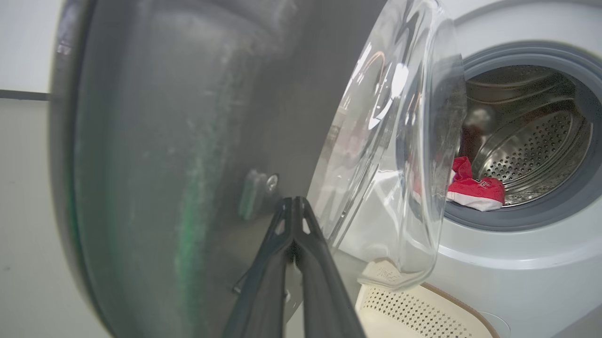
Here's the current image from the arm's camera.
Operator: The surface at x=514, y=135: more than 100 cm from the lens or not? Answer yes or no.
Robot: No.
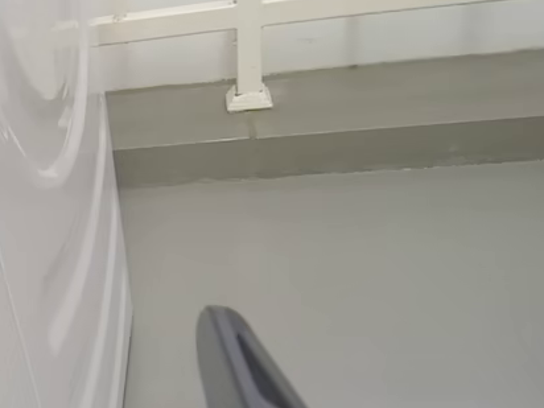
Operator: The surface at x=77, y=41: more than 100 cm from the lens or not? Answer yes or no.
Robot: No.
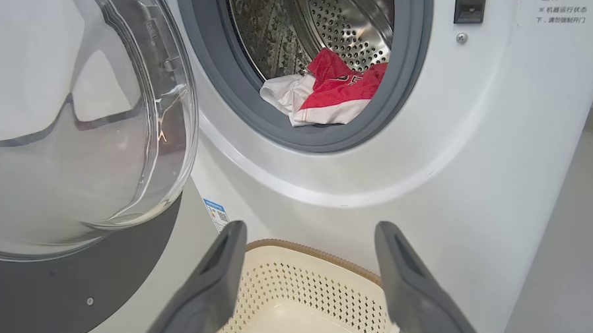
Operator: The surface at x=266, y=281: more than 30 cm from the lens or not? Answer yes or no.
Robot: Yes.
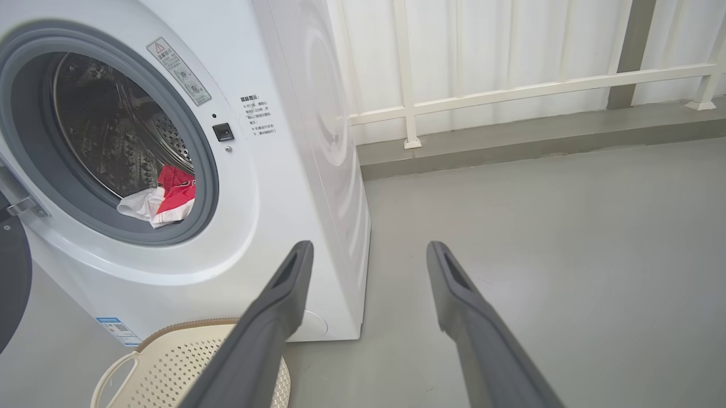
Operator: The surface at x=157, y=16: more than 18 cm from the lens or not? Answer yes or no.
Robot: Yes.
